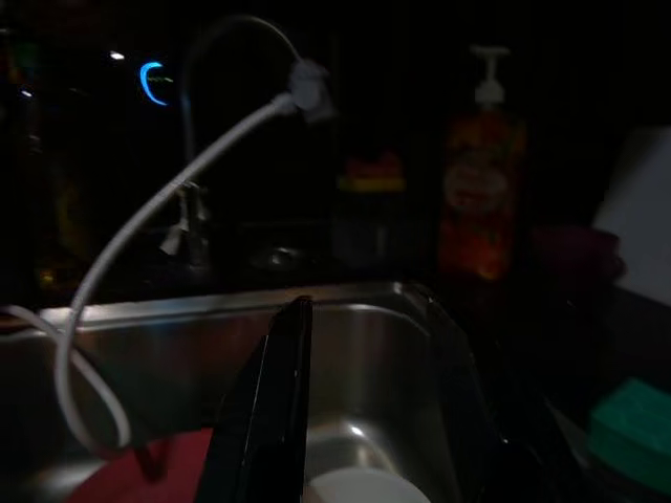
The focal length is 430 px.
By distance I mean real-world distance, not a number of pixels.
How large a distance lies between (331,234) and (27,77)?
38.4 centimetres

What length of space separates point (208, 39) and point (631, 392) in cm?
48.2

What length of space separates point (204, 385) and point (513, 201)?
410 millimetres

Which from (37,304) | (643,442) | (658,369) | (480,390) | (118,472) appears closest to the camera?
(480,390)

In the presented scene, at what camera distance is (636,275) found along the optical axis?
46.7cm

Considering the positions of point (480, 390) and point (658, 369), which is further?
point (658, 369)

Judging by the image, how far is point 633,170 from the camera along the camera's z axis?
49.1cm

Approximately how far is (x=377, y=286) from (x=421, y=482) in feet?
0.731

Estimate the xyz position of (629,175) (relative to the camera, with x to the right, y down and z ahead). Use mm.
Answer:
(354, -84, 493)

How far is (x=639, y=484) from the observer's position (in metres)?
0.225

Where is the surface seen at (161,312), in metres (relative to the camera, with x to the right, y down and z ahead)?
(-0.192, 0.075, 0.469)

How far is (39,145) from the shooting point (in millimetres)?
433

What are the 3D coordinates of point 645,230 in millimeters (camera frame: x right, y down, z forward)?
(353, -18, 466)

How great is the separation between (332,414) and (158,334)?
0.225 meters

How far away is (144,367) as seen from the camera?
46.2cm

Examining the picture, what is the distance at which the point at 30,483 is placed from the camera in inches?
17.16

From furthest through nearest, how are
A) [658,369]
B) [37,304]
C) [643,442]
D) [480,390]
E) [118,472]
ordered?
1. [37,304]
2. [118,472]
3. [658,369]
4. [643,442]
5. [480,390]

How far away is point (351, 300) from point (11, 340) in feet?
1.189

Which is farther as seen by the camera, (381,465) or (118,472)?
(381,465)

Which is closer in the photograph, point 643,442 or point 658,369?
point 643,442

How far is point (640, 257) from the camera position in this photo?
1.530ft

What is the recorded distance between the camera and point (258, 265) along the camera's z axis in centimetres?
54.2

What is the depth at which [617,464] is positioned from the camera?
0.767 ft
